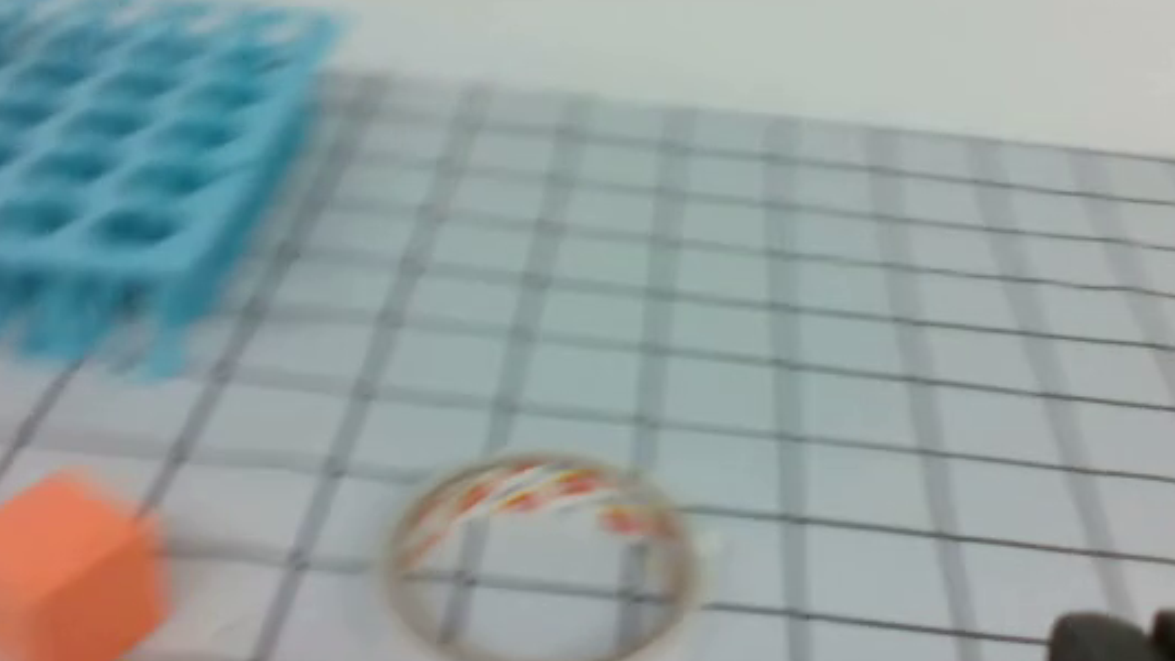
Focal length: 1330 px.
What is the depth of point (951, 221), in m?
0.58
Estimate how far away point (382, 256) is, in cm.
51.3
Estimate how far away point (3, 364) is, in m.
0.44
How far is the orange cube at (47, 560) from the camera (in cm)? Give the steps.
Actual size: about 5.0 cm
Edges: (2, 502), (122, 658)
Apparent size = sqrt((122 - 2)^2 + (658 - 502)^2) = 197 px
Depth = focal length * actual size / apparent size = 1330 * 5.0 / 197 = 33.8 cm
